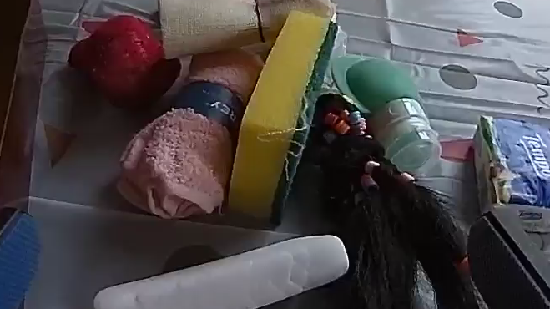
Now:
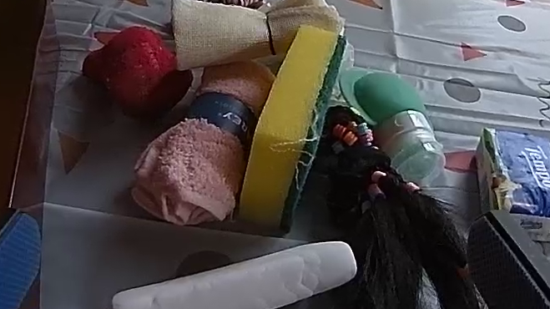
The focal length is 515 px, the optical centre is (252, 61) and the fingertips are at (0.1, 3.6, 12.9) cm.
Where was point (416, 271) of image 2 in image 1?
[411, 265]
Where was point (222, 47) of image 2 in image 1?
[210, 34]
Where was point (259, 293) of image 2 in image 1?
[247, 290]
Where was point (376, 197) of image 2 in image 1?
[369, 188]
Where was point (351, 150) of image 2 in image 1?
[344, 140]
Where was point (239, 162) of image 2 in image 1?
[227, 153]
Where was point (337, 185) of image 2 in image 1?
[329, 176]
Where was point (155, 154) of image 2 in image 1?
[141, 145]
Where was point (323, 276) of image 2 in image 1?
[313, 272]
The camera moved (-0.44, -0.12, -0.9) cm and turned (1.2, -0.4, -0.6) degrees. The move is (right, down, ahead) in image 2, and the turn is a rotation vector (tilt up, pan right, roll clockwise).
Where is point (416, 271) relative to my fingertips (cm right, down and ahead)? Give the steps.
Match in image 1: (411, 265)
Lens distortion: too large to triangulate
Estimated depth: about 19.1 cm
Right of the camera: about 6.7 cm
Down from the camera: about 8.6 cm
From the fingertips = (right, down, depth) - fingertips = (6.7, 8.6, 19.1) - (0.1, 3.6, 12.9) = (6.6, 5.0, 6.2) cm
Between the fingers? no
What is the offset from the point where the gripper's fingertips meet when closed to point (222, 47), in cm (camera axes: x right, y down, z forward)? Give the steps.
Match in image 1: (210, 34)
Lens distortion: small
Without the rotation = (210, 34) rotated by (-1.2, 0.4, 0.6) degrees = (214, 44)
Disparity in x = 214 - 222 = -8 px, too small to triangulate
Estimated depth: about 31.2 cm
Right of the camera = (x - centre x) * depth / focal length = (222 - 252) * 31.2 / 515 = -1.8 cm
Down from the camera = (y - centre y) * depth / focal length = (47 - 61) * 31.2 / 515 = -0.8 cm
From the fingertips = (right, down, depth) - fingertips = (-1.8, -0.8, 31.2) - (0.1, 3.6, 12.9) = (-1.9, -4.4, 18.3) cm
Between the fingers? no
